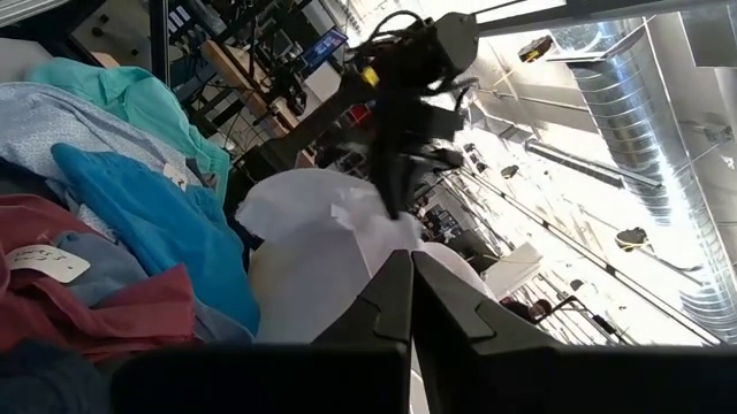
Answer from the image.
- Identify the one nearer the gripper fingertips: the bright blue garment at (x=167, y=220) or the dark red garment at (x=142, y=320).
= dark red garment
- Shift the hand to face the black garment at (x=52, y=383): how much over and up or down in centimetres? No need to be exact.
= 16 to the left and 9 down
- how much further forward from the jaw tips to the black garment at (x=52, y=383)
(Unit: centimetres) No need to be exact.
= 4
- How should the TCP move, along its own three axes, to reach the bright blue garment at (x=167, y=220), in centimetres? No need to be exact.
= 22 to the left, 9 down and 25 forward
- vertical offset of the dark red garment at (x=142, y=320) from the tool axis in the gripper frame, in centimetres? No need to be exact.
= 10 down
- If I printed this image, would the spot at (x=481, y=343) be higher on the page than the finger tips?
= no
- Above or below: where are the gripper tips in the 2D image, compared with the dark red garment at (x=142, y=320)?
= above
